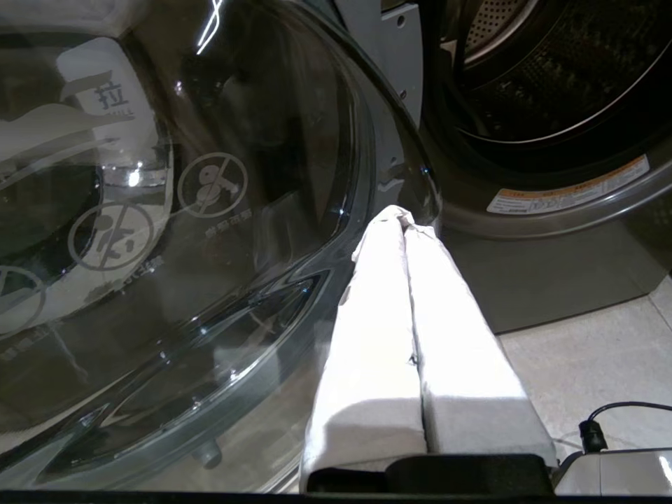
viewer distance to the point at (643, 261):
0.807 m.
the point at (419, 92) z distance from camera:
0.411 m.
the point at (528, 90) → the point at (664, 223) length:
0.401 m.
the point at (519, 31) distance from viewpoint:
1.031 m.
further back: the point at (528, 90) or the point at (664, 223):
The point at (528, 90).
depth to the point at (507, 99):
0.994 m.
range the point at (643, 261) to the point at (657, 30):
0.389 m.
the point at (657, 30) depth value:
0.669 m.
